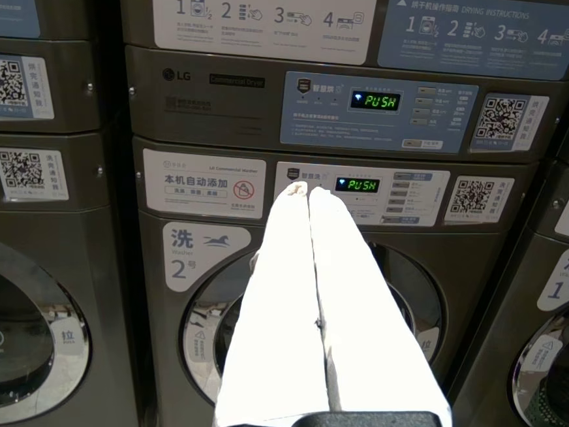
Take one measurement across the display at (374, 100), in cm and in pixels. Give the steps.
True size ≈ 6.9 cm
Edge pixels: (351, 99), (399, 102)
Size in the image = √((399 - 351)² + (102 - 99)²) = 48 px
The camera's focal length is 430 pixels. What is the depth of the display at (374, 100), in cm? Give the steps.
Depth = focal length × true size / size in the image = 430 × 6.9 / 48 = 61.8 cm
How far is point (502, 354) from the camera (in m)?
0.882
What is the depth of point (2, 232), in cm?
69.9
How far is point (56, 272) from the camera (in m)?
0.757
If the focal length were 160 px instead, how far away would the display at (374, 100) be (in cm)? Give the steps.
Depth = focal length × true size / size in the image = 160 × 6.9 / 48 = 23.0 cm
